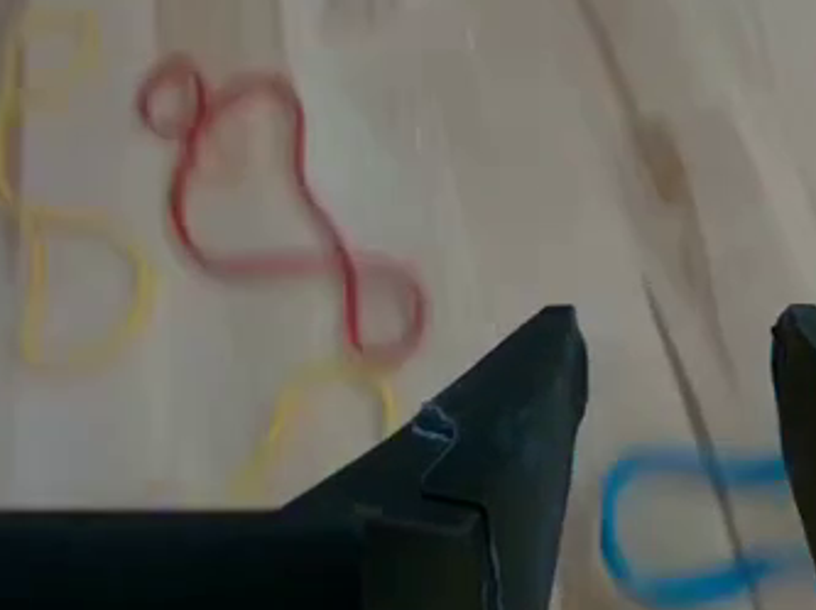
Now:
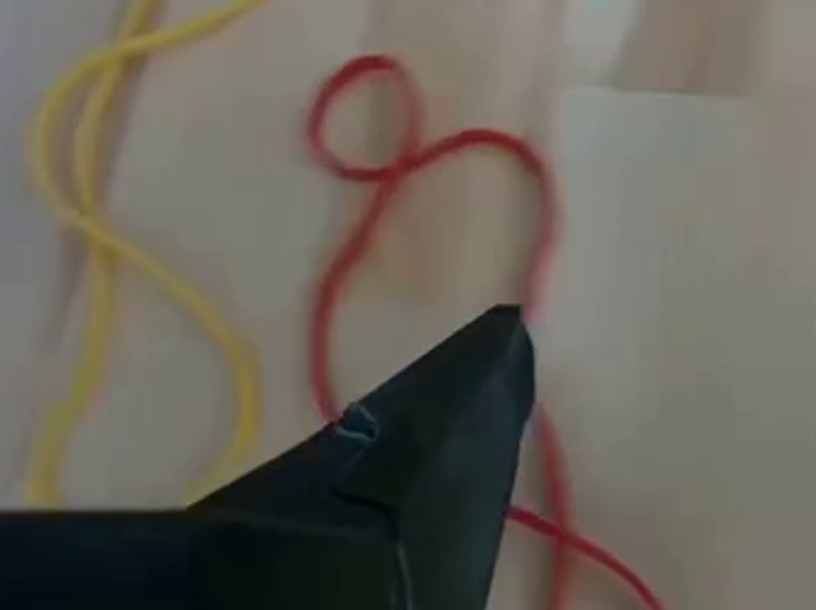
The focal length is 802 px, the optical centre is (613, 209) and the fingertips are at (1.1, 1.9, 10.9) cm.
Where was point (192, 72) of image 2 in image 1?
[55, 104]
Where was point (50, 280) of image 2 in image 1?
out of view
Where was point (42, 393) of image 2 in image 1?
[15, 308]
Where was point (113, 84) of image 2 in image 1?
[5, 126]
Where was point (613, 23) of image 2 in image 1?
[313, 0]
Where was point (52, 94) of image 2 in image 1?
out of view
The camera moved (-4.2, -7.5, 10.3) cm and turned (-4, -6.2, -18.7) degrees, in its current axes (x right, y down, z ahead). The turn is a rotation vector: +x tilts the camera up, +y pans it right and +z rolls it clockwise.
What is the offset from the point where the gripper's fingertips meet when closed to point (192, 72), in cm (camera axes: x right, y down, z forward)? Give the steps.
In image 1: (55, 104)
Lens distortion: small
Corrected for the turn = (55, 104) rotated by (4, 6.2, 18.7) degrees = (233, -97)
Shift in y = -97 - 72 = -169 px
Pixels from centre = -97 - 209 = -306 px
Depth = (focal length * move down - pixels from centre * move ahead) / shift = (802 * (-7.5) - (-306) * 10.3) / (-169) = (-6015 - (-3151.8)) / (-169) = -2863.2 / (-169) = 16.9 cm
Right of the camera = (x - centre x) * depth / focal length = (192 - 613) * 16.9 / 802 = -8.9 cm
Down from the camera = (y - centre y) * depth / focal length = (72 - 209) * 16.9 / 802 = -2.9 cm
Offset = (right, down, depth) - fingertips = (-8.9, -2.9, 16.9) - (1.1, 1.9, 10.9) = (-10.0, -4.8, 6.0) cm
Would the fingertips close on that exact spot? no
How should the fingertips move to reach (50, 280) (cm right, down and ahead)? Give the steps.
In image 1: out of view, so can't triangulate
Depth ~ 14.9 cm
Right of the camera = (x - centre x) * depth / focal length = (50 - 613) * 14.9 / 802 = -10.5 cm
Down from the camera = (y - centre y) * depth / focal length = (280 - 209) * 14.9 / 802 = 1.3 cm
Offset = (right, down, depth) - fingertips = (-10.5, 1.3, 14.9) - (1.1, 1.9, 10.9) = (-11.6, -0.6, 4.0) cm
Would the fingertips close on that exact spot? no
